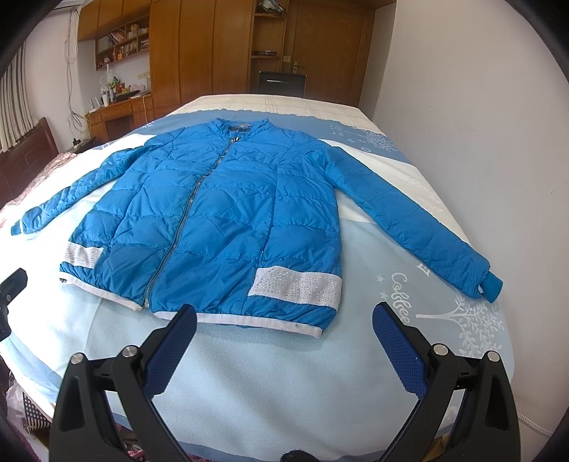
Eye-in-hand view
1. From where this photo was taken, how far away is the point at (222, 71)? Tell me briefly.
Roughly 1.47 m from the viewpoint.
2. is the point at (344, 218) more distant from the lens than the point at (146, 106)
Nope.
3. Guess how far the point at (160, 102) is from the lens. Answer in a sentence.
Its depth is about 1.64 m.
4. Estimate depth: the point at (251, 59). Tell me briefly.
Maybe 1.49 m.
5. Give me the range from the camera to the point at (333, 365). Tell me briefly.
Close to 0.18 m.
